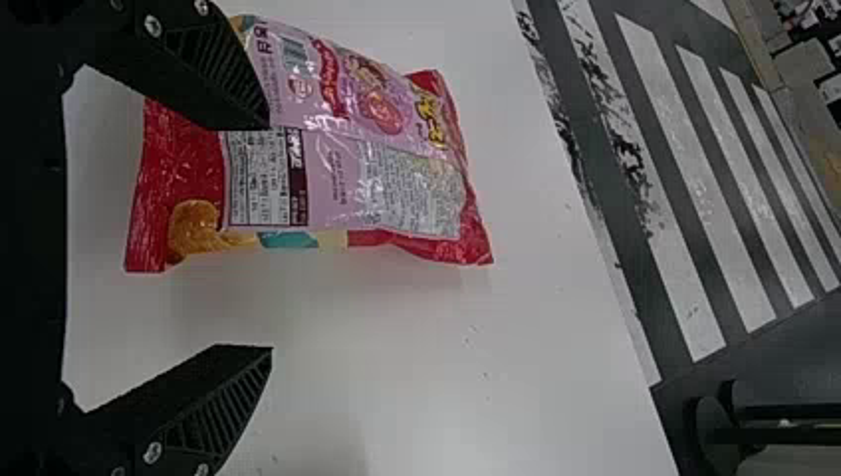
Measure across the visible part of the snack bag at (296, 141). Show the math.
Real span ≈ 21.8 cm
Edge pixels: (142, 145), (462, 137)
Apparent span = √((462 - 142)² + (145 - 137)²) = 320 px
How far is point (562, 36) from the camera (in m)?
2.369
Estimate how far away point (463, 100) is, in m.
0.436
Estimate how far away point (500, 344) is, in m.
0.354
